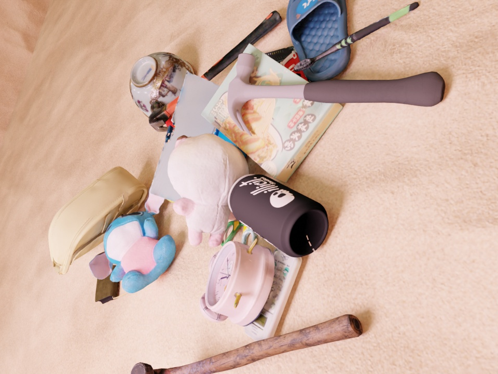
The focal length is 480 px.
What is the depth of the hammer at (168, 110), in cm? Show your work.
Edge pixels: (153, 127), (281, 19)
True size across the line of sight ≈ 33.0 cm
Apparent size = √((281 - 153)² + (127 - 19)²) = 167 px
Distance from the camera = focal length · true size / apparent size = 480 · 33.0 / 167 = 94.9 cm
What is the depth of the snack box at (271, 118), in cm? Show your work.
Edge pixels: (221, 82), (313, 147)
True size across the line of sight ≈ 17.8 cm
Apparent size = √((313 - 221)² + (147 - 82)²) = 113 px
Distance from the camera = focal length · true size / apparent size = 480 · 17.8 / 113 = 75.6 cm
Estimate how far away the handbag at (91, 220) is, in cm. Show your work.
Edge pixels: (50, 256), (138, 180)
True size across the line of sight ≈ 25.0 cm
Apparent size = √((138 - 50)² + (256 - 180)²) = 116 px
Distance from the camera = focal length · true size / apparent size = 480 · 25.0 / 116 = 103.4 cm
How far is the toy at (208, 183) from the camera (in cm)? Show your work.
Edge pixels: (211, 134), (211, 247)
True size across the line of sight ≈ 17.8 cm
Apparent size = 247 - 134 = 113 px
Distance from the camera = focal length · true size / apparent size = 480 · 17.8 / 113 = 75.6 cm
